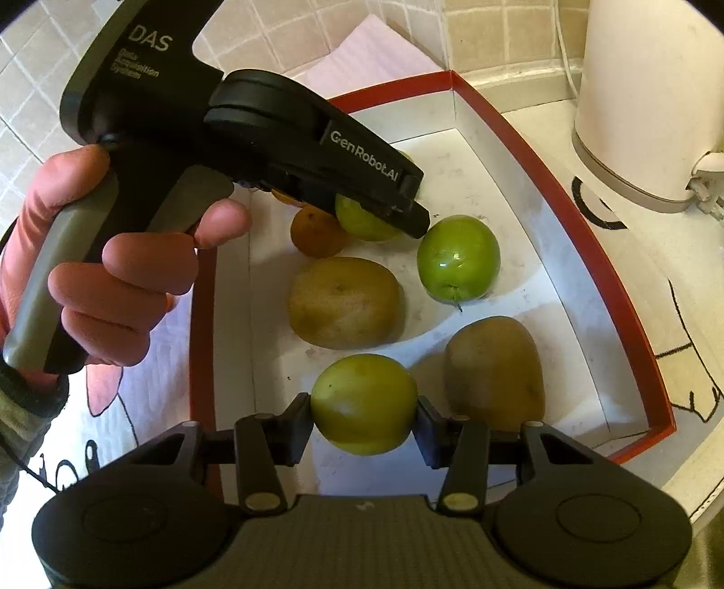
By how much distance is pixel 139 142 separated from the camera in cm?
8.7

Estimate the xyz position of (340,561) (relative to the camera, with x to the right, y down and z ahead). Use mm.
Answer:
(-4, 36, 41)

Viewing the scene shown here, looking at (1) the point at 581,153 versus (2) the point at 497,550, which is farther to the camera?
(1) the point at 581,153

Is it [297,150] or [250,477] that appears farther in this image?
[297,150]

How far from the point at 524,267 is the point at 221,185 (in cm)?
19.0

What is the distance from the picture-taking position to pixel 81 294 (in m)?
0.090

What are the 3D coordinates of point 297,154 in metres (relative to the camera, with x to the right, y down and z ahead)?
(-0.022, -0.054, 0.099)

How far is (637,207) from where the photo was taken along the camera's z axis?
0.754 feet

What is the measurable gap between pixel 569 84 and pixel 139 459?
51.6cm

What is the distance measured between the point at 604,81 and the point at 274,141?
0.974 ft

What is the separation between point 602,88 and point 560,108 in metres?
0.136

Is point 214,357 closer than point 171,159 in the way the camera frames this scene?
No

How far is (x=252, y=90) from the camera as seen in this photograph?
3.10 inches

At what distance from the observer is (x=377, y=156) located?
0.357ft

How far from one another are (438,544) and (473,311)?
0.177 metres

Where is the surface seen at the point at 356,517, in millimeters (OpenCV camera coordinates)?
(-1, 34, 52)

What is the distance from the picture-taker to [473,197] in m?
0.243

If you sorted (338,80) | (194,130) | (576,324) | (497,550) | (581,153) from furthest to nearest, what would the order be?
(338,80) > (581,153) > (576,324) > (194,130) > (497,550)

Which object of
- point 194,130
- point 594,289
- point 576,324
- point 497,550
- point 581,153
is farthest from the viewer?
point 581,153

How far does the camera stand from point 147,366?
257 millimetres

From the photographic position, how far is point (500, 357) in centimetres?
14.3

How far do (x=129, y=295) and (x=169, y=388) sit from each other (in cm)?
16.6

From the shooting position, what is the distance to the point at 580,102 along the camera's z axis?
0.240 m
